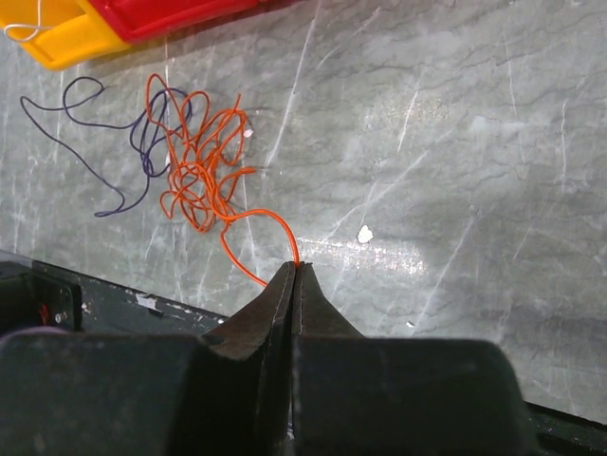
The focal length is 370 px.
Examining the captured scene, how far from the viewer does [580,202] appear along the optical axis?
0.157 metres

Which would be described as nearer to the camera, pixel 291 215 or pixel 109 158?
pixel 291 215

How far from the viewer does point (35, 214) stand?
0.443m

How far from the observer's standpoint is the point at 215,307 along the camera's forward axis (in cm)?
28.6

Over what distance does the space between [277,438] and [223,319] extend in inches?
8.53

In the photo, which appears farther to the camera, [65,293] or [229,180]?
[65,293]

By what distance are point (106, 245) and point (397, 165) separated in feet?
0.987

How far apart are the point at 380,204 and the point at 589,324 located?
0.356 feet

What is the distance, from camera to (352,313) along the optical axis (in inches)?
8.74

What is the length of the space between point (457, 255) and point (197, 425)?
17.2 centimetres

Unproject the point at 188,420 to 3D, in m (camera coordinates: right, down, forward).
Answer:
(-0.011, 0.017, 0.033)

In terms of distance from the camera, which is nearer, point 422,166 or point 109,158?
point 422,166

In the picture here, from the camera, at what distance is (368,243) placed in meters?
0.212

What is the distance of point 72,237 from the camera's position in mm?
398

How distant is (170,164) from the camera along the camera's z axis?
298 millimetres

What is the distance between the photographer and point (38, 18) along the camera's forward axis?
1.004 feet

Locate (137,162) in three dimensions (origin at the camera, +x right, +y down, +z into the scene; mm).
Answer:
(-152, -55, 322)
